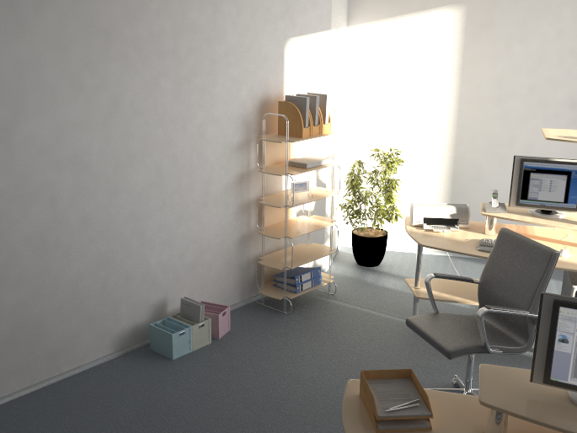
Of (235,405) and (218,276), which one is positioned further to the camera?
(218,276)

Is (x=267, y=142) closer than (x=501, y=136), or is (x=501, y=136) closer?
(x=267, y=142)

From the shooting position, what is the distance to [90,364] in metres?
4.97

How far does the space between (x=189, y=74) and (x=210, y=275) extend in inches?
61.0

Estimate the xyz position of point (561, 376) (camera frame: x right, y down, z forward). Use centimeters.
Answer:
(104, 62, 293)

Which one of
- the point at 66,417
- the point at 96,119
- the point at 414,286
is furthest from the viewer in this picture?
the point at 414,286

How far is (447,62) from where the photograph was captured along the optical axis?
22.7 feet

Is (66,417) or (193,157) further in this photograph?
(193,157)

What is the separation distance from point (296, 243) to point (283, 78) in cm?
144

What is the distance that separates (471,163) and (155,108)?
11.0ft

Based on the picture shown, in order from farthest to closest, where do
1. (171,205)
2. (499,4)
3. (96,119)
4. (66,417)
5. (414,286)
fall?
(499,4) → (414,286) → (171,205) → (96,119) → (66,417)

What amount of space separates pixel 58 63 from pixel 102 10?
45cm

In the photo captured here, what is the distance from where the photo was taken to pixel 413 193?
7.31 metres

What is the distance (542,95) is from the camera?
22.4 feet

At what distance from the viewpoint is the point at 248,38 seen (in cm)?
557

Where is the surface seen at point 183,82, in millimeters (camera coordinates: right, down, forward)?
(-731, -925, 5164)

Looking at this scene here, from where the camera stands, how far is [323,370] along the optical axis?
16.5ft

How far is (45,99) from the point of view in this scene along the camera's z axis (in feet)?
14.3

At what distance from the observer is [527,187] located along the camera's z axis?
17.9 feet

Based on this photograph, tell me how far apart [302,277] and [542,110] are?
270 cm

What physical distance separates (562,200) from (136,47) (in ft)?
10.3

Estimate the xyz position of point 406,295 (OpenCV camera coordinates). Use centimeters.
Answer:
(99, 66, 635)

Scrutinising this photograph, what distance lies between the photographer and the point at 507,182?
708 cm
